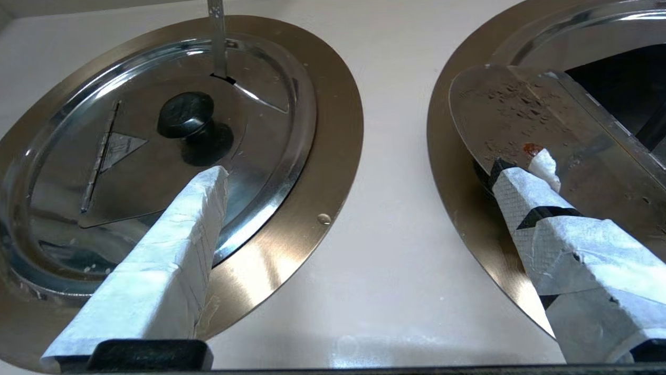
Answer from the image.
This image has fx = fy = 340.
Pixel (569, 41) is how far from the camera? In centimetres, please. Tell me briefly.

The distance from the camera to pixel (569, 41) is 24.1 centimetres.

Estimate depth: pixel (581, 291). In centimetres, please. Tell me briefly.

Pixel (581, 291) lies at roughly 7.5 centimetres from the camera.

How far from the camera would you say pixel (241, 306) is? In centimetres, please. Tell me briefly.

The camera is separated from pixel (241, 306) by 18.4 centimetres.

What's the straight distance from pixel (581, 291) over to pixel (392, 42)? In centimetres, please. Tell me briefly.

The estimated distance from pixel (392, 42) to pixel (581, 291) is 25.1 centimetres.

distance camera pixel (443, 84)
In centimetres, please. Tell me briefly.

From where the picture was taken, pixel (443, 84) is about 24.0 centimetres away.

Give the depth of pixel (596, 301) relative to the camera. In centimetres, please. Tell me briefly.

Pixel (596, 301) is at a depth of 7.1 centimetres.

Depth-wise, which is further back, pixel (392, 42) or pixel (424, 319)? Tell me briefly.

Depth comparison of pixel (392, 42) and pixel (424, 319): the farther is pixel (392, 42).

